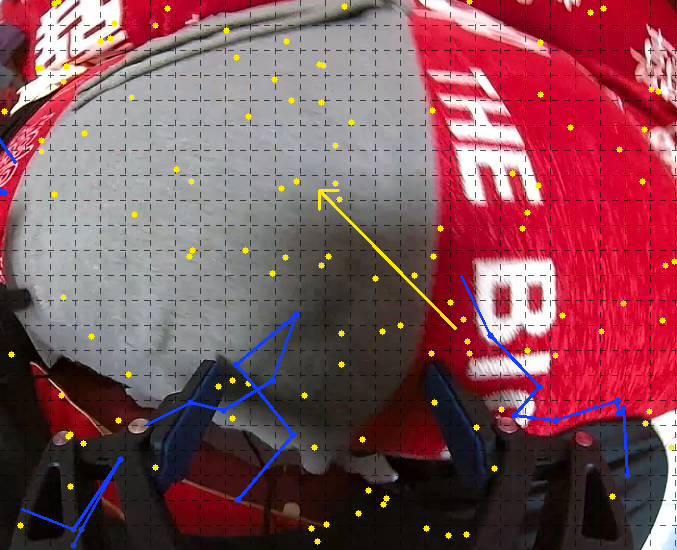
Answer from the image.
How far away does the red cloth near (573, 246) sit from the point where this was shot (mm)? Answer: Roughly 112 mm from the viewpoint.
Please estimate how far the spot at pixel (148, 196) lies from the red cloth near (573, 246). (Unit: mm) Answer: My estimate is 221 mm.
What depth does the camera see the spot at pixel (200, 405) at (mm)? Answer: Its depth is about 86 mm.
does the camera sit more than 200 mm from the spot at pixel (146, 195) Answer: No.
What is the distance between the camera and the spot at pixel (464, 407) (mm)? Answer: Depth: 80 mm.
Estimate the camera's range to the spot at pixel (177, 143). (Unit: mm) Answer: Close to 145 mm.
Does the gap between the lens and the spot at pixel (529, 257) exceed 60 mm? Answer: Yes.
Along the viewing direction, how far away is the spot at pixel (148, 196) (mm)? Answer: Around 137 mm.
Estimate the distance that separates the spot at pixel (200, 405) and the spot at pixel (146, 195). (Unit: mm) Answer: Estimated: 119 mm.
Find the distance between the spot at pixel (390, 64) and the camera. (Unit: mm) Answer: Somewhere near 147 mm.
